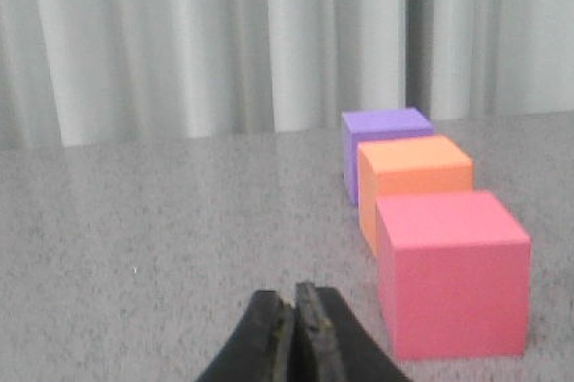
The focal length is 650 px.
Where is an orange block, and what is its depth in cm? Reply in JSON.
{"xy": [418, 164], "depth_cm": 38.7}
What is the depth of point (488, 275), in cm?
28.9
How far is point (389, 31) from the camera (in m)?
0.695
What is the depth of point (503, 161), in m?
0.572
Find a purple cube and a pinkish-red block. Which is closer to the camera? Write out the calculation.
Purple cube: at (398, 122), depth ≈ 49.0 cm
Pinkish-red block: at (454, 250), depth ≈ 28.5 cm
Compare the depths: 28.5 < 49.0
Answer: pinkish-red block
